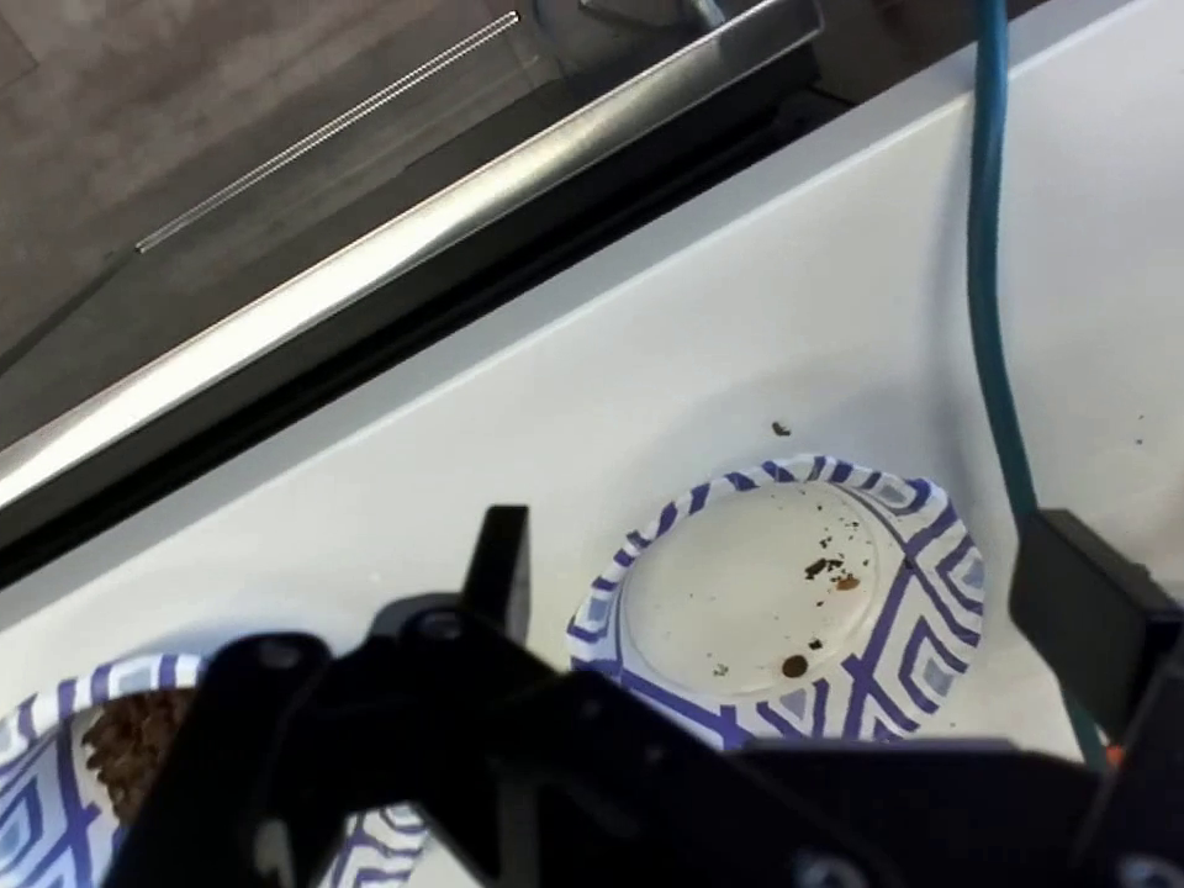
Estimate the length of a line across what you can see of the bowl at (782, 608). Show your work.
Real size ≈ 13.9 cm
Edges: (577, 610), (983, 591)
Size in pixels = √((983 − 577)² + (610 − 591)²) = 406 px
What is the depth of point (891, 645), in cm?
34.1
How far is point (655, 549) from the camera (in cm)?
32.7
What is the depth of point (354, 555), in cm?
31.5
